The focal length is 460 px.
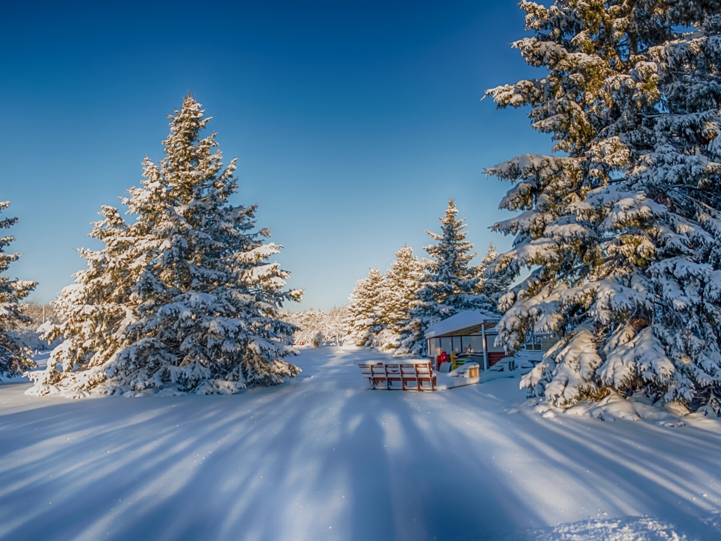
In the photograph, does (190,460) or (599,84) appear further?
(599,84)

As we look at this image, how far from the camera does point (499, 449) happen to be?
693 centimetres

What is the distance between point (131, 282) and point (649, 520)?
16641 millimetres

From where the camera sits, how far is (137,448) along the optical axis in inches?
287

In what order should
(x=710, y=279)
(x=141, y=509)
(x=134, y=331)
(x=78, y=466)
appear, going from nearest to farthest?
(x=141, y=509) < (x=78, y=466) < (x=710, y=279) < (x=134, y=331)

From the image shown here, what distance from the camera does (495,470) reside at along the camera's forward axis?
19.4 feet

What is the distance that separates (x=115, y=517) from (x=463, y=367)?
1658 cm

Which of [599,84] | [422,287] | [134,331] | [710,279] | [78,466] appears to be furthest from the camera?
[422,287]

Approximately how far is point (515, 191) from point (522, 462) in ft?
21.9

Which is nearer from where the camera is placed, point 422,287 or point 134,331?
point 134,331

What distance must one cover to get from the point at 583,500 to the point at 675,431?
4470 millimetres

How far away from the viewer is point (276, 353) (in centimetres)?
1570

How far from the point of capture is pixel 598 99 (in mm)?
10919

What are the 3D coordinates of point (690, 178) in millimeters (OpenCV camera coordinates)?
(6742, -1886, 9456)

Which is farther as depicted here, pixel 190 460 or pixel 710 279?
pixel 710 279

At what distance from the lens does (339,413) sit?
10652 millimetres

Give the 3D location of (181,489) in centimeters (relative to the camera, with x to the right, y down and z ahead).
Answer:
(-205, 250, 523)

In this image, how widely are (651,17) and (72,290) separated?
18731mm

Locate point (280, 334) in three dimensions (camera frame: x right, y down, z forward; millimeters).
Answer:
(-3461, 2782, 19853)

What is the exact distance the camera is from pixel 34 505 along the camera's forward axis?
4.85m

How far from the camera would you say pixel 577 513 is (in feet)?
14.6

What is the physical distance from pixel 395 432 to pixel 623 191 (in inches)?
273

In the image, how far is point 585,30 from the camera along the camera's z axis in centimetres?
1098
